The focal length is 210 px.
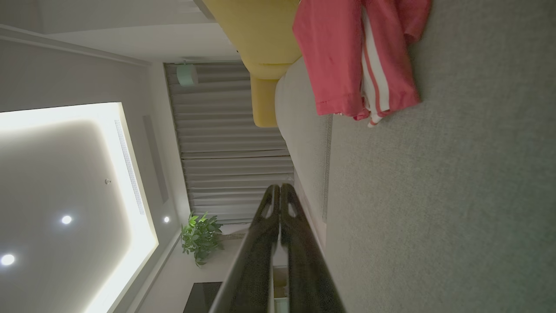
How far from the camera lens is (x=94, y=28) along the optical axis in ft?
4.834

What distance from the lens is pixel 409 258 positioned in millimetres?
165

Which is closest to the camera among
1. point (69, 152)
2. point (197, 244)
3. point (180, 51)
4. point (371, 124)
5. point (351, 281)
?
point (371, 124)

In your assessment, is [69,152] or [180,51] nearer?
[69,152]

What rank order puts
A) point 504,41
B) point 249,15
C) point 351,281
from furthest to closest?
1. point 249,15
2. point 351,281
3. point 504,41

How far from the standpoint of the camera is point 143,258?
293.0 centimetres

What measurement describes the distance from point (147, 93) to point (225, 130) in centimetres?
128.8

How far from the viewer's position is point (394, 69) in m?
0.150

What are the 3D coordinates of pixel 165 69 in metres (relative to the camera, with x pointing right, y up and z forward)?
(-1.762, 1.618, 3.286)

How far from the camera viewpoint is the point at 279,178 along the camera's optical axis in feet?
13.063

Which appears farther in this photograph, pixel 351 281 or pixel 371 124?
pixel 351 281

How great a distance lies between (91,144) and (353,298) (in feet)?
9.381

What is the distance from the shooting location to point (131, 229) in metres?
2.782

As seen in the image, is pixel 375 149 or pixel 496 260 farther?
pixel 375 149

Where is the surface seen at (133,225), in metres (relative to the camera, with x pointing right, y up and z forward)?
(-1.941, -0.691, 2.818)

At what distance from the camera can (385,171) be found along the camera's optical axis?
193mm

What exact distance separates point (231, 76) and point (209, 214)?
2.525 metres

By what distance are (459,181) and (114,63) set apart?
3.498 m

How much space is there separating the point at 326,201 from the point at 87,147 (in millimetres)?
2608

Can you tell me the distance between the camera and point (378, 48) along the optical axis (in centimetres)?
15.5

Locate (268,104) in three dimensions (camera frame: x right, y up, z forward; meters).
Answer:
(-0.124, 0.872, 2.712)

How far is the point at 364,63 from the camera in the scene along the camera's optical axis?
170 millimetres

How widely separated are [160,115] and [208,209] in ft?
6.150
